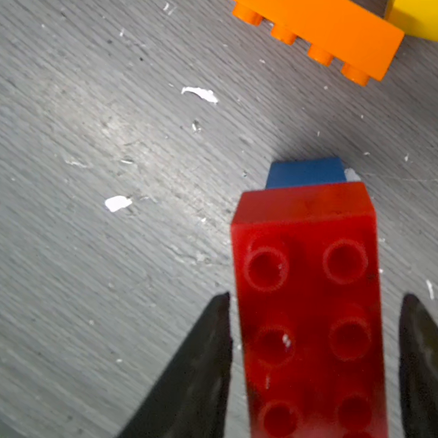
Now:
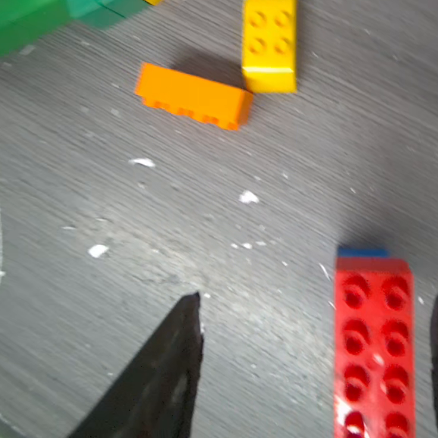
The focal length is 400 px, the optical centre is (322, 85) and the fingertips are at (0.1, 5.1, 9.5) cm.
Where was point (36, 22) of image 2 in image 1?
out of view
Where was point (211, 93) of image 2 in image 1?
[354, 26]
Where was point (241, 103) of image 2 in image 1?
[394, 51]
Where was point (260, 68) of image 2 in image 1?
[425, 1]
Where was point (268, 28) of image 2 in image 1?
out of view
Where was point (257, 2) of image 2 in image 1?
out of view
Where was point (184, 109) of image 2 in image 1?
[299, 38]
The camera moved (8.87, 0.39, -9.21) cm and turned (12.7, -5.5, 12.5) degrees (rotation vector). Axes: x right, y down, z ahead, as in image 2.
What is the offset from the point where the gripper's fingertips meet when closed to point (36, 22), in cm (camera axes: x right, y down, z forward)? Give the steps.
Match in image 1: out of view, so can't triangulate
Estimated depth ~ 25.8 cm
Right of the camera ~ -18.4 cm
Down from the camera ~ -3.8 cm
Offset = (right, down, depth) - fingertips = (-18.4, -3.8, 25.8) - (0.1, 5.1, 9.5) = (-18.5, -8.9, 16.3) cm
If I closed now, would that point be between the fingertips? no
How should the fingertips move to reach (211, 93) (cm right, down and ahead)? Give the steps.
Match in image 1: (354, 26)
Lens distortion: small
With the camera's turn undone = (354, 26) rotated by (-12.7, 5.5, -12.5) degrees = (388, 105)
Disparity in x = 388 - 211 = 177 px
Pixels from centre = 388 - 322 = 66 px
Depth = (focal length * move right - pixels from centre * move ahead) / disparity = (400 * 8.87 - 66 * (-9.21)) / 177 = (3548 - (-607.86)) / 177 = 4155.86 / 177 = 23.5 cm
Right of the camera = (x - centre x) * depth / focal length = (211 - 322) * 23.5 / 400 = -6.5 cm
Down from the camera = (y - centre y) * depth / focal length = (93 - 85) * 23.5 / 400 = 0.5 cm
Offset = (right, down, depth) - fingertips = (-6.5, 0.5, 23.5) - (0.1, 5.1, 9.5) = (-6.6, -4.6, 14.0) cm
If I closed now, would that point be between the fingertips? no
